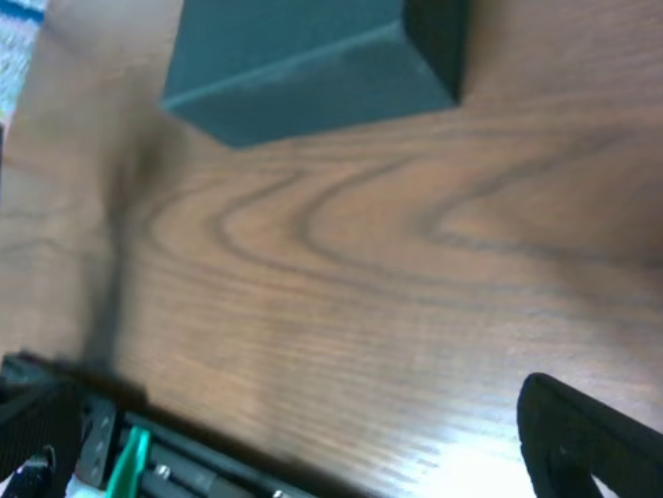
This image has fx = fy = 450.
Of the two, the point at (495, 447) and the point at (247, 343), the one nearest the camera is the point at (495, 447).
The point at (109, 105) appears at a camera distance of 0.57 metres.
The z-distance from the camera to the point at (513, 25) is 0.27 metres.
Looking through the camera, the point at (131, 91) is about 0.54 metres away.
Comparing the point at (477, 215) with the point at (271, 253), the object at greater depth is the point at (271, 253).
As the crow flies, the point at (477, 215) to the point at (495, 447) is 0.12 metres.
